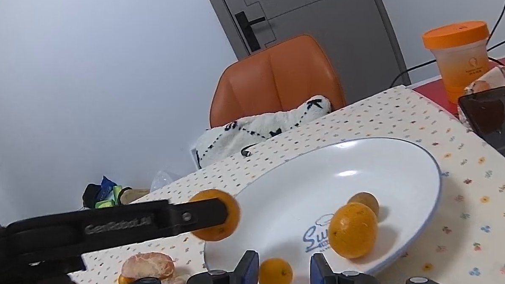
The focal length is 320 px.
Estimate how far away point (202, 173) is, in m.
0.60
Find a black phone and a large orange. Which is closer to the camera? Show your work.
Black phone: at (498, 116), depth ≈ 28.3 cm
Large orange: at (352, 229), depth ≈ 20.9 cm
Depths: 20.9 < 28.3
Closer to the camera: large orange
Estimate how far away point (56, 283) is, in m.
0.12
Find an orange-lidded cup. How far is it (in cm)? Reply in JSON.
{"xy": [458, 46], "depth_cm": 34.0}
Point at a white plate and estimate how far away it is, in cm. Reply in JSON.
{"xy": [289, 206], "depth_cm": 32.8}
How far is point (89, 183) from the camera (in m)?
1.94
